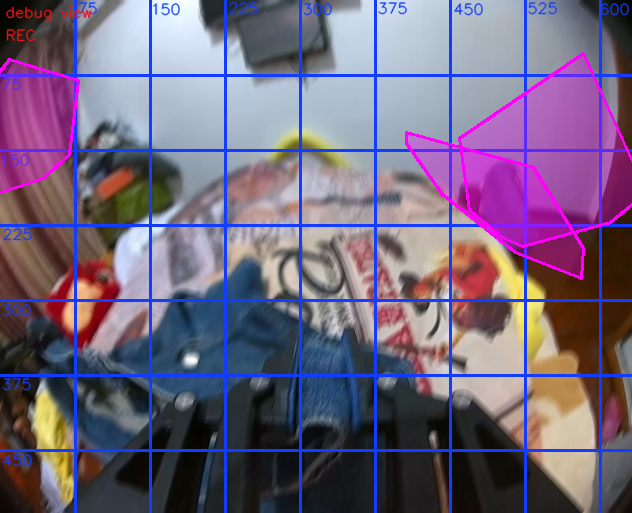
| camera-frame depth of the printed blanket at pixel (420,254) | 35 centimetres. |
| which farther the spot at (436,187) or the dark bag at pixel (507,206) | The dark bag at pixel (507,206). |
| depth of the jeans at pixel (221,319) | 27 centimetres. |
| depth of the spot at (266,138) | 125 centimetres. |
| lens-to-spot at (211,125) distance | 122 centimetres. |
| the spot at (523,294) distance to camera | 26 centimetres. |
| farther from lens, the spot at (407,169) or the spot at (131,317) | The spot at (407,169). |
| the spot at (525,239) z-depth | 92 centimetres. |
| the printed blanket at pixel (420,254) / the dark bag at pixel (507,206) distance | 105 centimetres. |
